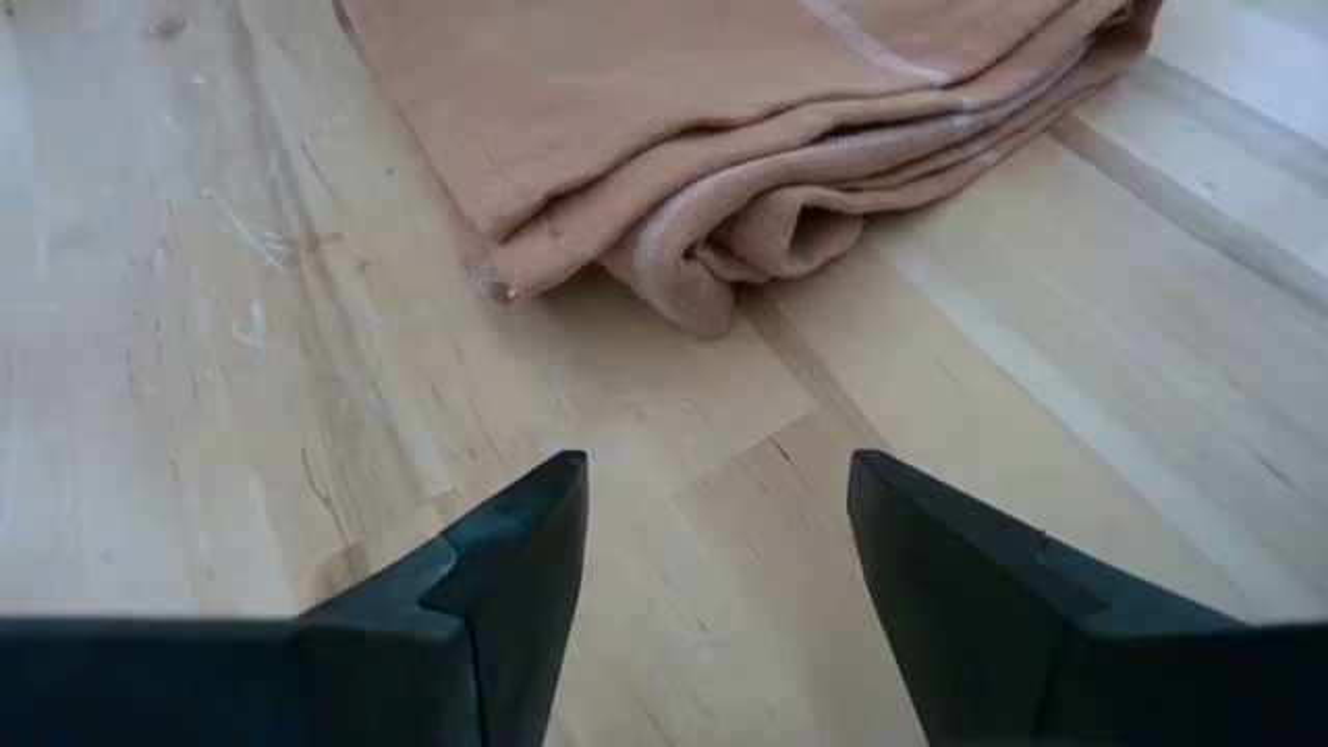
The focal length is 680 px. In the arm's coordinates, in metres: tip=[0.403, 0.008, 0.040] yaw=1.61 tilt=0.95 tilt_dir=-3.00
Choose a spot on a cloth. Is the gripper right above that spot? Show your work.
Cloth: at (671, 137)
Spot straight below the gripper: (743, 581)
Error right in the image ~ -0.013 m
Error up in the image ~ 0.113 m
Image right, in the arm's axes = (cos(yaw), sin(yaw)) = (cos(1.61), sin(1.61)) = (-0.039, 0.999)
Image up, in the arm's axes = (-sin(yaw), cos(yaw)) = (-0.999, -0.039)
Move = error right * image right + error up * image up = -0.013 * (-0.039, 0.999) + 0.113 * (-0.999, -0.039) = (-0.112, -0.017) m
Goal = tip + move = (0.403, 0.008) + (-0.112, -0.017) = (0.291, -0.009) m
Length of the move = sqrt((-0.112)**2 + (-0.017)**2) = 0.113 m
Lined up (within 0.02 m)? 0.113 >= 0.02, so no
